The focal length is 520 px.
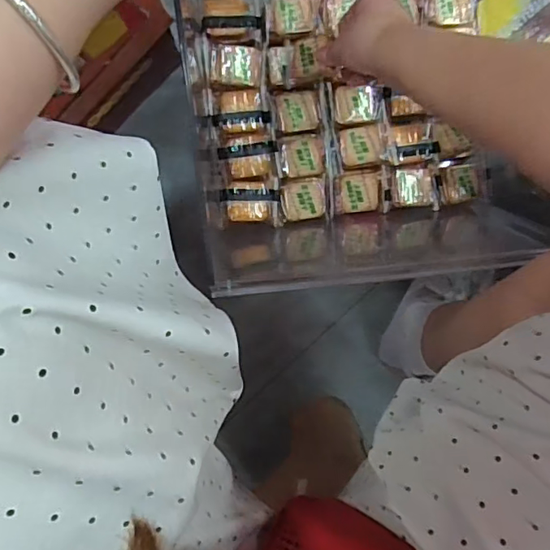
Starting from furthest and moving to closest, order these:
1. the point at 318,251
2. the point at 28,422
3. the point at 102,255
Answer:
the point at 318,251
the point at 102,255
the point at 28,422

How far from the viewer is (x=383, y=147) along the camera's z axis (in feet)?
1.75

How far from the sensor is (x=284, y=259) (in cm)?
55.4

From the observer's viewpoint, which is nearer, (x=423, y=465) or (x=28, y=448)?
(x=28, y=448)

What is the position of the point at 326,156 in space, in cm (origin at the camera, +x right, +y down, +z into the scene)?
(5.3, -12.3, 53.7)

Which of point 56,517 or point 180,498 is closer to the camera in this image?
point 56,517

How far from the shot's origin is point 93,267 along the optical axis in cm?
27.3

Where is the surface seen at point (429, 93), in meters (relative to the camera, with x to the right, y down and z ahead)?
(0.099, -0.116, 0.330)

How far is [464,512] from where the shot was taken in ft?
0.98

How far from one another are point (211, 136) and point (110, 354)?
31.5 centimetres

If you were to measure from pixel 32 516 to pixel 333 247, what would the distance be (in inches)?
15.48

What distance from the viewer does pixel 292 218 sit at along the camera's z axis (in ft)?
1.76

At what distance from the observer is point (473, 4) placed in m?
0.53

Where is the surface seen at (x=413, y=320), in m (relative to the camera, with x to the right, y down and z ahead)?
(0.160, 0.052, 0.599)

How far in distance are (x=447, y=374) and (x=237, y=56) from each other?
354mm

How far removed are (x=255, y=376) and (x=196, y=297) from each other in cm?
37.0

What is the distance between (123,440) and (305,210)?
0.34 metres

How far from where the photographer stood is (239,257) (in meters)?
0.53

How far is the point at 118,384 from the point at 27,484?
5.9 cm

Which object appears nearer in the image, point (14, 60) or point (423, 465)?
point (14, 60)

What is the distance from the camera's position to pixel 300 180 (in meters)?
0.54

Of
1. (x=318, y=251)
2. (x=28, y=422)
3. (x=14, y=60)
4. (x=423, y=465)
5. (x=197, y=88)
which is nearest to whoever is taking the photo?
(x=14, y=60)

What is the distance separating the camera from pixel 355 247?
1.821ft
